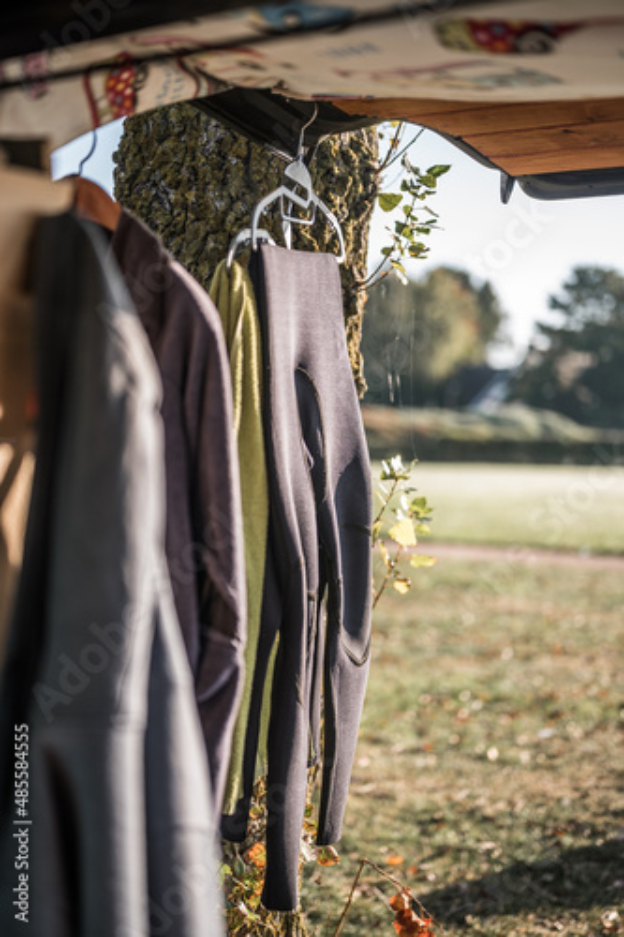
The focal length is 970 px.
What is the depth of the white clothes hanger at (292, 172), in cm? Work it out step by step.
Opposite edges: (315, 106), (227, 268)
Physical size ≈ 34.0 cm
Size in the image = sqrt((315 - 227)^2 + (268 - 106)^2) = 184 px
Depth = focal length * physical size / size in the image = 970 * 34.0 / 184 = 179.2 cm
